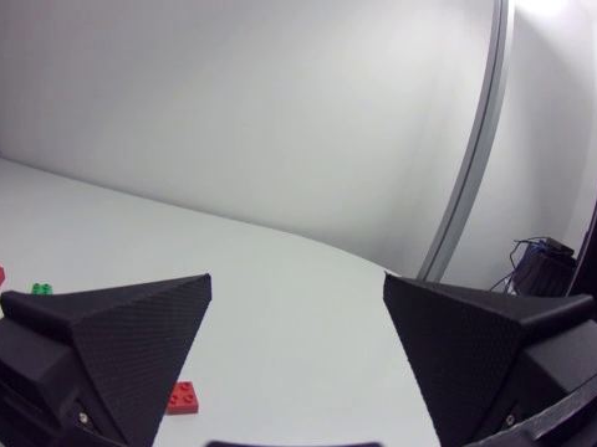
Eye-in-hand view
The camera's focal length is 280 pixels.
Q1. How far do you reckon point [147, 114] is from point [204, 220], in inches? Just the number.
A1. 13.6

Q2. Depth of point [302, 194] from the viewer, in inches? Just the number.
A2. 32.6

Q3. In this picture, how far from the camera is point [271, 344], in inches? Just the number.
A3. 14.6

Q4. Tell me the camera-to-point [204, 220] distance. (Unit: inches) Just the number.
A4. 28.7

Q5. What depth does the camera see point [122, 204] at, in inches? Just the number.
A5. 25.5

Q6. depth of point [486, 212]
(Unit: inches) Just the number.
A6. 36.5

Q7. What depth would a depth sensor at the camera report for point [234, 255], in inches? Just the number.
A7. 23.6

